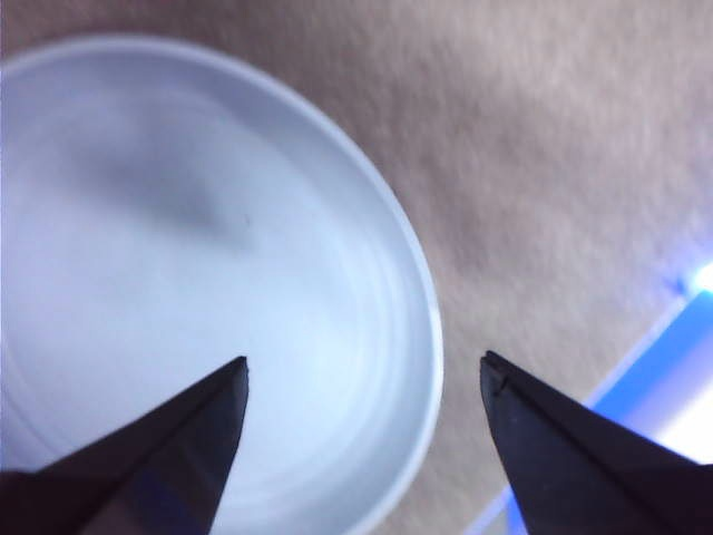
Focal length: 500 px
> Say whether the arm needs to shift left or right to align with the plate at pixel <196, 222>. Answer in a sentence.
To center on the plate at pixel <196, 222>, the arm must translate left.
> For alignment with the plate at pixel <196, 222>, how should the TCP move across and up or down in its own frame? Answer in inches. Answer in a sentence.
The sideways and vertical offset from the gripper's axis to the plate at pixel <196, 222> is 2.5 in to the left and 0.8 in up.
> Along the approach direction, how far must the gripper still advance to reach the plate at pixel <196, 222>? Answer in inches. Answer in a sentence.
For the fingertips to be even with the plate at pixel <196, 222>, the arm must advance 3.0 in.
